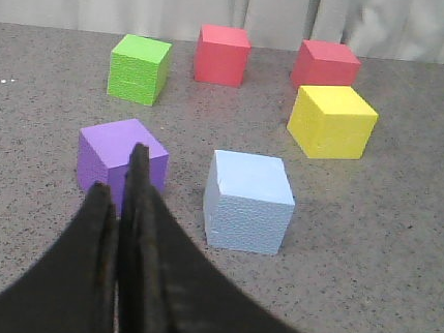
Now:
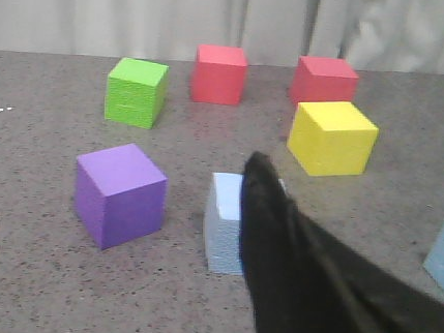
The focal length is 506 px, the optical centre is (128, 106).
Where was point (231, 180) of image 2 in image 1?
[232, 158]
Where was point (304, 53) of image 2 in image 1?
[307, 37]
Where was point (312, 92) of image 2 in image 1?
[313, 76]
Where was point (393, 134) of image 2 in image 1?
[393, 121]
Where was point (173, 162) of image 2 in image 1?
[174, 139]
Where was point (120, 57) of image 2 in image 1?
[123, 34]
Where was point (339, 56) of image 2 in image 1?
[342, 41]
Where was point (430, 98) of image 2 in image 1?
[428, 87]
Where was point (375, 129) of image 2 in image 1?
[374, 115]
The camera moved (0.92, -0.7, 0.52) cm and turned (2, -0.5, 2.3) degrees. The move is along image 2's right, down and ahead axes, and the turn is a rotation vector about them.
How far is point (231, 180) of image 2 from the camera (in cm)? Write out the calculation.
Same point in image 1: (232, 158)
Lens distortion: small
With the camera's turn undone = (232, 158) rotated by (-2, 0.5, -2.3) degrees = (239, 172)
Disparity in x = 239 - 231 = 8 px, too small to triangulate
Depth ≈ 43.8 cm
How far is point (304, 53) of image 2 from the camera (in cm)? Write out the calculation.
Same point in image 1: (307, 37)
Lens distortion: small
With the camera's turn undone = (307, 37) rotated by (-2, 0.5, -2.3) degrees = (309, 48)
Disparity in x = 309 - 304 = 5 px, too small to triangulate
Depth ≈ 81.0 cm
